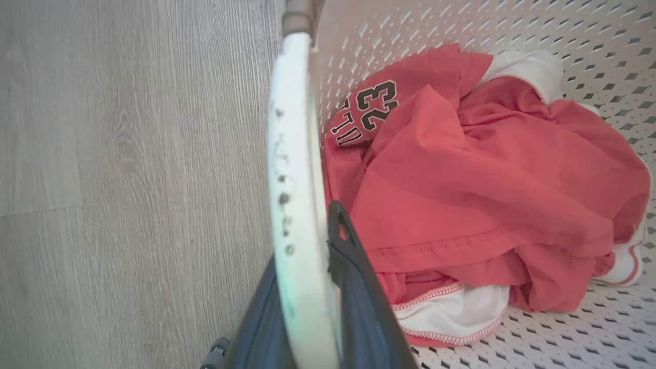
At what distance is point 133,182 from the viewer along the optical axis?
0.35m

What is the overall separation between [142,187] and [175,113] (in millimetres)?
116

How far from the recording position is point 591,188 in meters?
0.18

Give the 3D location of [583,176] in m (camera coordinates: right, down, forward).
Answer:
(0.191, 0.001, 0.177)

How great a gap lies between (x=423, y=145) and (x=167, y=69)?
1.262 feet

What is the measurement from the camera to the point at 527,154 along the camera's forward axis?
0.558 feet

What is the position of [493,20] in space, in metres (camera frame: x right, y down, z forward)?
(0.118, -0.110, 0.172)

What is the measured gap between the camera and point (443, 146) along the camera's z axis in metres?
0.14

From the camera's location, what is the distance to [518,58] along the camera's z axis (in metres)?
0.19

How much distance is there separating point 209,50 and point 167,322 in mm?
400

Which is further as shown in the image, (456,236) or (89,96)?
(89,96)

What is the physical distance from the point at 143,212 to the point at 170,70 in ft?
0.69

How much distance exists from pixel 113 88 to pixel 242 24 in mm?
210

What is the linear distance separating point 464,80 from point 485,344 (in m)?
0.19

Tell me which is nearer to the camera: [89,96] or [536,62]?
[536,62]

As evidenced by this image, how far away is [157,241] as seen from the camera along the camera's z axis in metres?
0.35

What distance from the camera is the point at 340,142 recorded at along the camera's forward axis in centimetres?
19.3

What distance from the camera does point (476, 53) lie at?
0.632 feet

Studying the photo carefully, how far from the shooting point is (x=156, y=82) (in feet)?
1.17

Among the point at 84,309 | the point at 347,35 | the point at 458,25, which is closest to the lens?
the point at 347,35

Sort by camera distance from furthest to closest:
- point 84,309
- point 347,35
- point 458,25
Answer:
1. point 84,309
2. point 458,25
3. point 347,35

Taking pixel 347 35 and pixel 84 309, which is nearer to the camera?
pixel 347 35

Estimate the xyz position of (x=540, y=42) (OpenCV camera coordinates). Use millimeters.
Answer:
(167, -103, 187)
